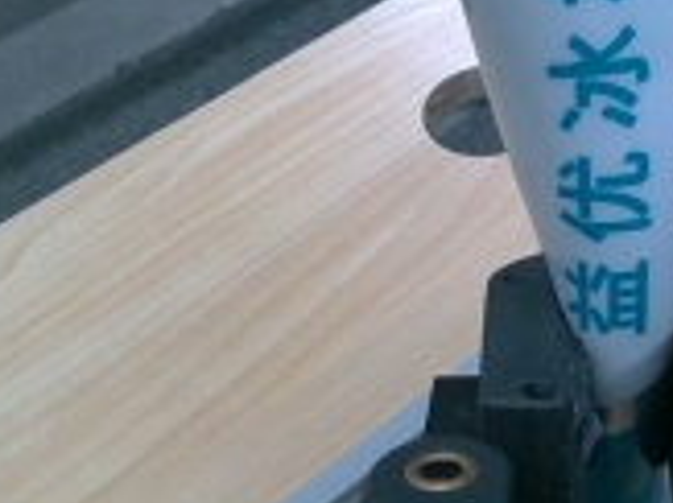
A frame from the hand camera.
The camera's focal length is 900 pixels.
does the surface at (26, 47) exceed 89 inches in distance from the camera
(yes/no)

No

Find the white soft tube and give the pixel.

(642, 55)

